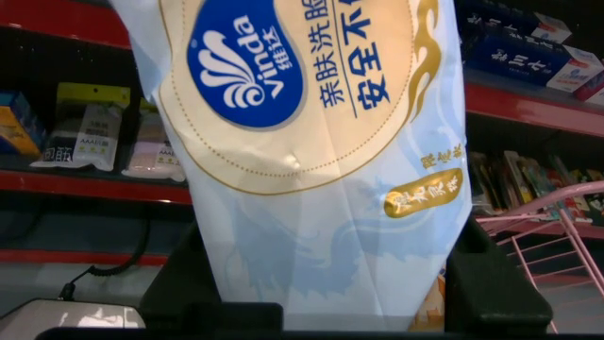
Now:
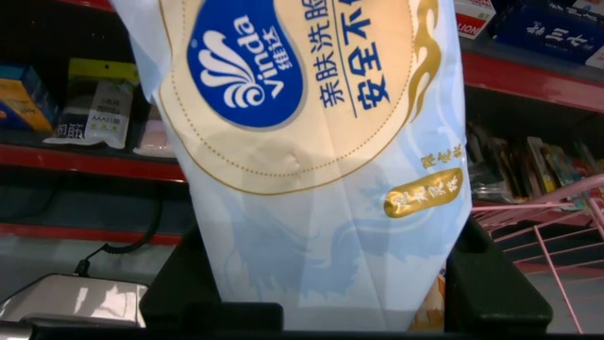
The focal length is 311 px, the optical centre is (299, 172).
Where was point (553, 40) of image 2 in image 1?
[516, 65]
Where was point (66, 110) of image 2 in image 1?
[54, 133]
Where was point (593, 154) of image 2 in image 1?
[566, 166]
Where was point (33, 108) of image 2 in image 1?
[21, 132]
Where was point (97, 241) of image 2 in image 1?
[82, 264]
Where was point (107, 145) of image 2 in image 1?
[95, 168]
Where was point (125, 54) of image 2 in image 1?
[116, 75]
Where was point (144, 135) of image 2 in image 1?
[133, 157]
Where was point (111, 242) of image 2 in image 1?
[97, 264]
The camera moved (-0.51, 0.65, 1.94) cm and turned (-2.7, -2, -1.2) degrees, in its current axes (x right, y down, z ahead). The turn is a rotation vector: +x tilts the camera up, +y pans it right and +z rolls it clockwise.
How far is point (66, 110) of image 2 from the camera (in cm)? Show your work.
In image 1: (54, 133)
Lens distortion: small
Without the rotation = (54, 133) rotated by (2.7, 2, 1.2) degrees = (70, 114)
Disparity in x = 70 - 66 = 4 px, too small to triangulate
Estimated depth ≈ 65.4 cm
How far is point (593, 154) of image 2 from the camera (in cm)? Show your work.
In image 1: (566, 166)
Lens distortion: small
Without the rotation = (566, 166) rotated by (2.7, 2, 1.2) degrees = (586, 157)
Disparity in x = 586 - 593 = -7 px, too small to triangulate
Estimated depth ≈ 113.1 cm
